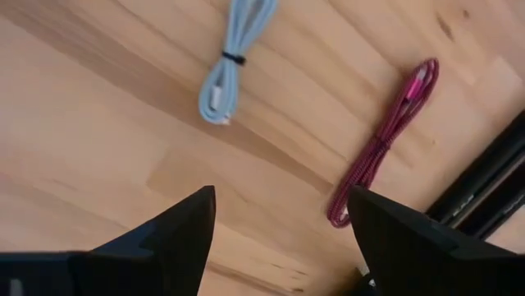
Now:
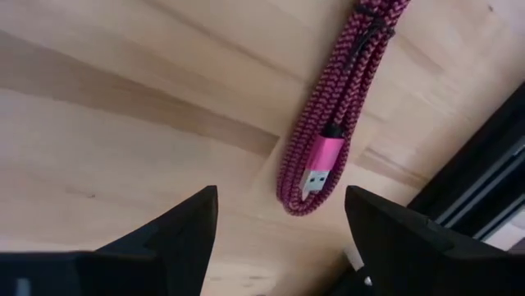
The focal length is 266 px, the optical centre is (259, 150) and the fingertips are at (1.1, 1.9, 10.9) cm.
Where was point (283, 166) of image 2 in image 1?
[333, 199]
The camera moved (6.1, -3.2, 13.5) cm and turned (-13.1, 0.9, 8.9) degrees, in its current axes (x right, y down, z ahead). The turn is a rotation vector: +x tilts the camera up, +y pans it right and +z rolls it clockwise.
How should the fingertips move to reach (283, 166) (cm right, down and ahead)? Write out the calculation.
Same point in image 1: (333, 199)
Lens distortion: small
With the camera's turn undone = (333, 199) rotated by (13.1, -0.9, -8.9) degrees = (330, 126)
Shift in x = 330 - 283 = 47 px
Pixels from centre = 330 - 259 = 71 px
Depth = (focal length * move right - pixels from centre * move ahead) / shift = (266 * 6.1 - 71 * 13.5) / 47 = (1622.6 - 958.5) / 47 = 664.1 / 47 = 14.1 cm
Right of the camera = (x - centre x) * depth / focal length = (283 - 259) * 14.1 / 266 = 1.3 cm
Down from the camera = (y - centre y) * depth / focal length = (166 - 150) * 14.1 / 266 = 0.8 cm
From the fingertips = (right, down, depth) - fingertips = (1.3, 0.8, 14.1) - (1.1, 1.9, 10.9) = (0.2, -1.1, 3.2) cm
Is that point where the fingertips would close? no
